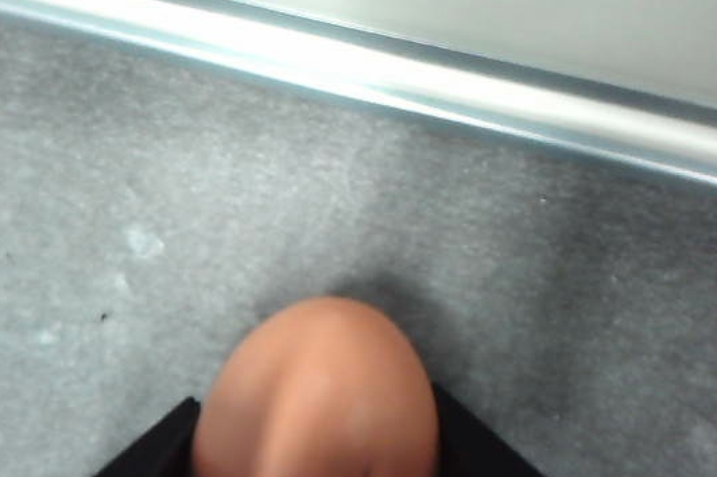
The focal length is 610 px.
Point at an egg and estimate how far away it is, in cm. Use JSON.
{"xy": [314, 461], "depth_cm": 8.5}
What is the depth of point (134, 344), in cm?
13.7
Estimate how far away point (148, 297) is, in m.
0.138
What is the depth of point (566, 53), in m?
0.119
